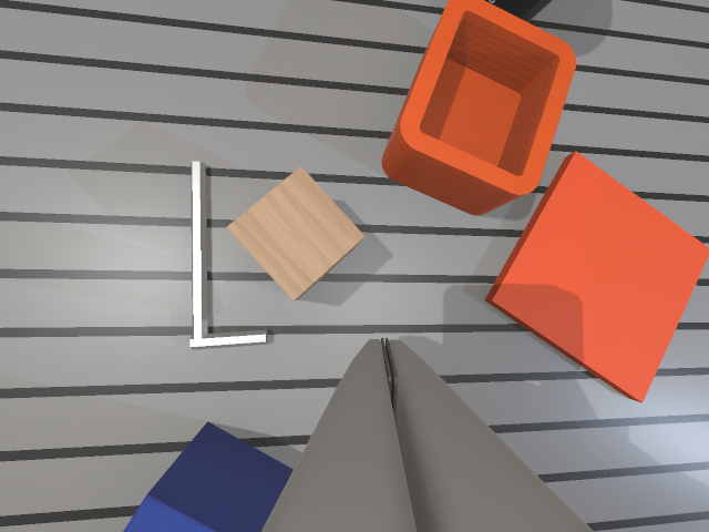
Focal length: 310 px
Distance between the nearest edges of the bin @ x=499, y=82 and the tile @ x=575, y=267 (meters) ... 0.022
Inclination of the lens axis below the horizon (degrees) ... 81
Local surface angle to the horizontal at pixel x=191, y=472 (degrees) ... 90
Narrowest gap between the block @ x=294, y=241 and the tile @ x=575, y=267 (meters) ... 0.074
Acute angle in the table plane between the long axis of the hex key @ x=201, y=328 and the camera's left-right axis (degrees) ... 87
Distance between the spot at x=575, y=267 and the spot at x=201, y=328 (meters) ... 0.188
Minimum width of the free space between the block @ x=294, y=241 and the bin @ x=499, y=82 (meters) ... 0.040
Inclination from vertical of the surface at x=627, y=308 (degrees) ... 90
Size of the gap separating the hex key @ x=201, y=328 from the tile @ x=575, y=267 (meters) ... 0.111
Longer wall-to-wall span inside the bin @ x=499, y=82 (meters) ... 0.063
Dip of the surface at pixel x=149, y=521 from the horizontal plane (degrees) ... 0
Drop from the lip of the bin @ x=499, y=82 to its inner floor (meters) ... 0.027
